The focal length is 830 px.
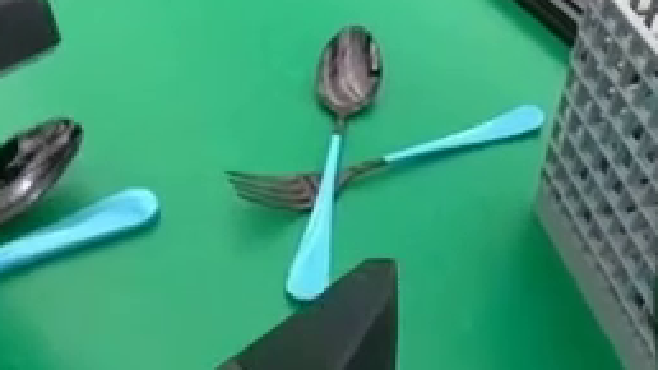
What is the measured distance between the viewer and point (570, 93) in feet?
1.111

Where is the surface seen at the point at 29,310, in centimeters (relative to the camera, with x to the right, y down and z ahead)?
(-11.6, 4.9, 34.8)

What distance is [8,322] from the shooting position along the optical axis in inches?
13.55

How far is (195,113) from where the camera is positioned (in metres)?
0.432

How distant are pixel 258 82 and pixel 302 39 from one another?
0.045 metres

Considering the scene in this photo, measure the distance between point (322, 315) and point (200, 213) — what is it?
304 mm

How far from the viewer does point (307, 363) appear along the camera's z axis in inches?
2.96

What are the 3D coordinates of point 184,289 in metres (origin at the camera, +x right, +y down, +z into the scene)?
(-0.058, 0.043, 0.357)

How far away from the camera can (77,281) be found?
14.11 inches

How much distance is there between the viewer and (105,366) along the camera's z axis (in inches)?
13.05

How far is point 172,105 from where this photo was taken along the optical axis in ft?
1.431

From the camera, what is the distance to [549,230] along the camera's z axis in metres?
0.380

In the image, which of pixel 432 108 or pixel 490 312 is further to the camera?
pixel 432 108

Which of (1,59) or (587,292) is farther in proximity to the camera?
(587,292)

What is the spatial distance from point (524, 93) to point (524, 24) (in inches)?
2.67

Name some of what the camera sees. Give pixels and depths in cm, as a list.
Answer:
- silverware (332,167): 40.5 cm
- green mat (218,14): 49.3 cm
- fork (394,154): 41.1 cm

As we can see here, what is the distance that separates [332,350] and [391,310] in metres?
0.017

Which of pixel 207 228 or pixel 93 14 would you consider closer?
pixel 207 228
